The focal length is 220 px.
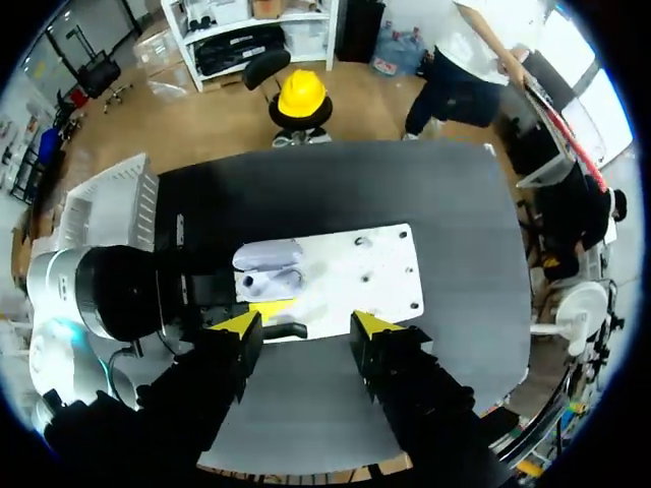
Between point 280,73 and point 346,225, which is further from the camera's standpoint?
point 280,73

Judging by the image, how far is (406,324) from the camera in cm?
31.5

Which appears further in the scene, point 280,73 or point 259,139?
point 280,73

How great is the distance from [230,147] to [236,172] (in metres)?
1.075

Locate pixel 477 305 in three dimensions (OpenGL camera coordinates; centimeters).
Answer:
(32.9, -13.8, -32.4)

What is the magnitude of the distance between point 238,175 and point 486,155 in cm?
62.9

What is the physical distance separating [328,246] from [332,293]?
2.86 inches

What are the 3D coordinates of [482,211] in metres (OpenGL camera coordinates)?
(0.381, 0.056, -0.374)

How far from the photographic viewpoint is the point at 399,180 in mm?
378

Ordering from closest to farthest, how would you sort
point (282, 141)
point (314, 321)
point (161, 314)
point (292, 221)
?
point (161, 314) < point (314, 321) < point (292, 221) < point (282, 141)

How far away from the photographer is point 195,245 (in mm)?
336

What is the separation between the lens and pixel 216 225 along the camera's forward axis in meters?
0.345

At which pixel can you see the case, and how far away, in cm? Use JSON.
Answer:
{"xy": [272, 270], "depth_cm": 14.7}

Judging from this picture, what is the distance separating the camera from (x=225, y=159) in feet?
1.238

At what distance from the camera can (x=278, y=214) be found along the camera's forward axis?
0.354m

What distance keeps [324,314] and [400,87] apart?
197.0 centimetres

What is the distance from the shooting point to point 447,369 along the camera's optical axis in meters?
0.293

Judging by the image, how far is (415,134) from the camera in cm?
120.1
